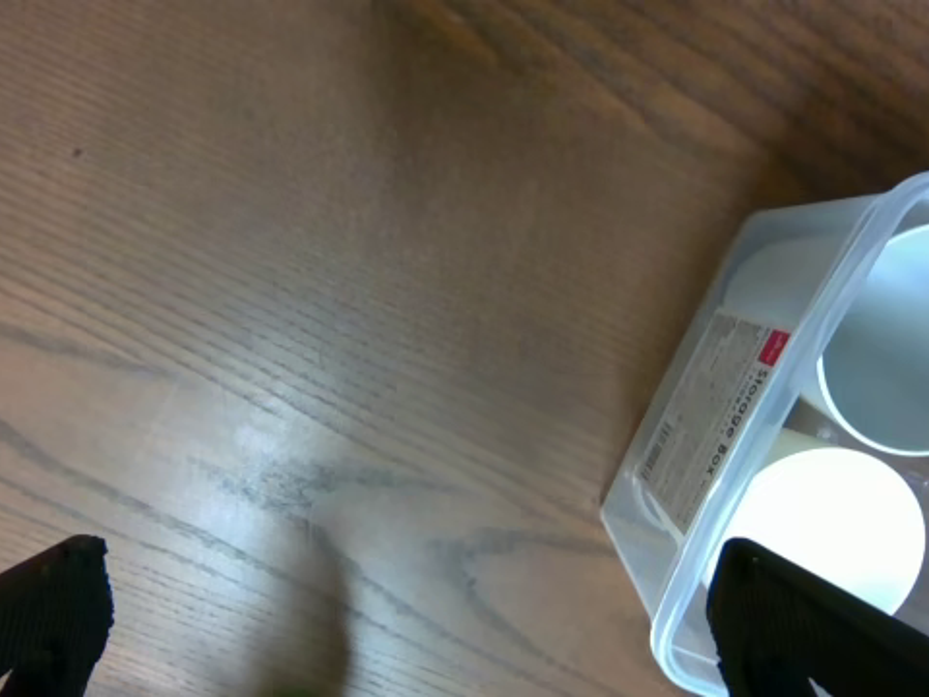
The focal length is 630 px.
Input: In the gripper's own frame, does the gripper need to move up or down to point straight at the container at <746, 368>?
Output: It's down in the gripper's frame.
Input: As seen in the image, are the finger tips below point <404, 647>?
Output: No.
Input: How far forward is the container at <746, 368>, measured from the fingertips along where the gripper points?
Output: 12.3 cm more.
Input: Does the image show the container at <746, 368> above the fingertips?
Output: Yes.
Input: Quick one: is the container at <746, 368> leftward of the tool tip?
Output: no
